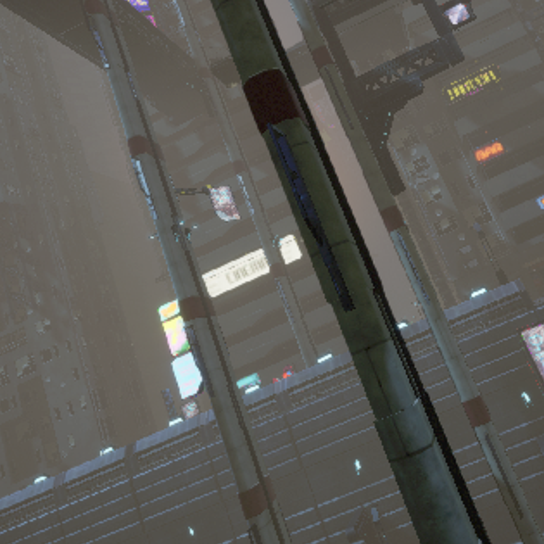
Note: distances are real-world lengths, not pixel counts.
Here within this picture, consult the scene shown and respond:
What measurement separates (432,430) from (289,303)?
32792 mm

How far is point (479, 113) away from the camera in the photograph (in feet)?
146

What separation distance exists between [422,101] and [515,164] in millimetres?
11263

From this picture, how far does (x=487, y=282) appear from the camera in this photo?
153ft

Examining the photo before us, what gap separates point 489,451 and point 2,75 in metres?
68.3

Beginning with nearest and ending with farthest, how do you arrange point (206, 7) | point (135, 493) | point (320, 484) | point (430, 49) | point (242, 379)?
1. point (430, 49)
2. point (320, 484)
3. point (135, 493)
4. point (242, 379)
5. point (206, 7)

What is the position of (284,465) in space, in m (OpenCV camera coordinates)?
(1.21, 12.47, 39.06)

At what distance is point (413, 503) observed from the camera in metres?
9.00

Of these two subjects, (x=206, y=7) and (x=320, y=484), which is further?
(x=206, y=7)

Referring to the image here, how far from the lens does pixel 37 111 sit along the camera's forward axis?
7399 cm

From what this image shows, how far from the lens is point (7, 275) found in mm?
68664

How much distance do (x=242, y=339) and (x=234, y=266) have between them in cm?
702

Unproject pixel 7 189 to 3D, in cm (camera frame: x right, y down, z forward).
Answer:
(-2787, -955, 6432)

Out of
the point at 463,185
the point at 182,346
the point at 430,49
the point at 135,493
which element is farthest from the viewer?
the point at 463,185

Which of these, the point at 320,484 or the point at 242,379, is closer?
the point at 320,484

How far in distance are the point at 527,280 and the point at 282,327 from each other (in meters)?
22.2

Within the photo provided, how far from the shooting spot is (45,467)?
211ft

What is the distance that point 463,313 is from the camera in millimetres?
35873

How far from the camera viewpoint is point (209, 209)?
55.4 meters

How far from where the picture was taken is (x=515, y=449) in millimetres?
33963

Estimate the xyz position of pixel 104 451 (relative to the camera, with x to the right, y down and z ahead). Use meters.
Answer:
(-11.90, 12.91, 46.08)

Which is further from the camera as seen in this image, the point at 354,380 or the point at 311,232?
the point at 354,380

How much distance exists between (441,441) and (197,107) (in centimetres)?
4853
